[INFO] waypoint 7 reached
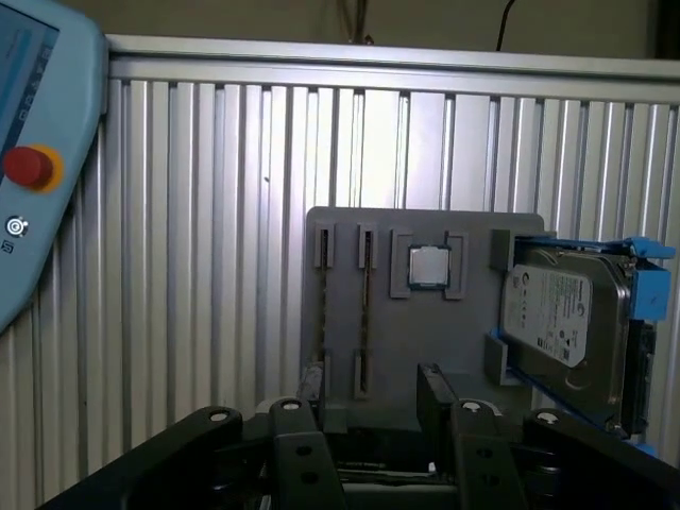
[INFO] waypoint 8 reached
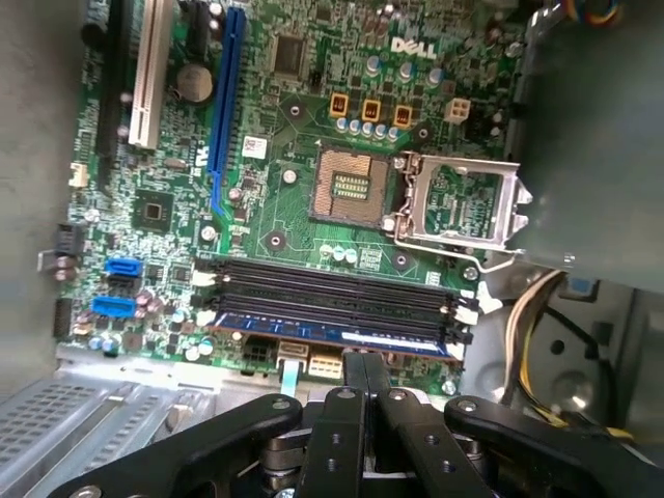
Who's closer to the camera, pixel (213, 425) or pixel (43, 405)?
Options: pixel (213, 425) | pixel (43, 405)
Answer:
pixel (213, 425)
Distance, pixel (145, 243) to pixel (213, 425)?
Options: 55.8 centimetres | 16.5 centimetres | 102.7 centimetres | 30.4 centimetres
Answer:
16.5 centimetres
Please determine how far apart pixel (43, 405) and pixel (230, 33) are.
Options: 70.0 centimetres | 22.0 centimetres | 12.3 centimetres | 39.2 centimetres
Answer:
22.0 centimetres
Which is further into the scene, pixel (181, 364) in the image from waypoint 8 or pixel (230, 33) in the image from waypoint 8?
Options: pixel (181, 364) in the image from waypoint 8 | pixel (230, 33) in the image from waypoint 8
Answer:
pixel (181, 364) in the image from waypoint 8
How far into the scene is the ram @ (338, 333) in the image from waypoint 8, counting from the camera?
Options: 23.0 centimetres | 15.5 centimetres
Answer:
23.0 centimetres
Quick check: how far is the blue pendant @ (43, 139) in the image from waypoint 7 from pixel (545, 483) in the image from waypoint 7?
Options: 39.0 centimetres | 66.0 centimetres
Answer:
39.0 centimetres
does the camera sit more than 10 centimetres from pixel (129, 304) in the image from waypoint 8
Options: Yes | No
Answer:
Yes
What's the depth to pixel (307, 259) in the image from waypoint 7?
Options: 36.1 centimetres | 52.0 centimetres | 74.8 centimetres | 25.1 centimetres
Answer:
36.1 centimetres
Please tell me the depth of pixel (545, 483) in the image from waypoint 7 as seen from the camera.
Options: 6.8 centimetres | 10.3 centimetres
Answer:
10.3 centimetres
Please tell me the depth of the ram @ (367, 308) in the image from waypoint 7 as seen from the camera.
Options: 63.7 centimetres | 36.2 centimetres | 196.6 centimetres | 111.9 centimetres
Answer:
36.2 centimetres
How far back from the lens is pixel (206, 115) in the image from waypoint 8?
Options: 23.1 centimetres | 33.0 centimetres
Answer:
23.1 centimetres
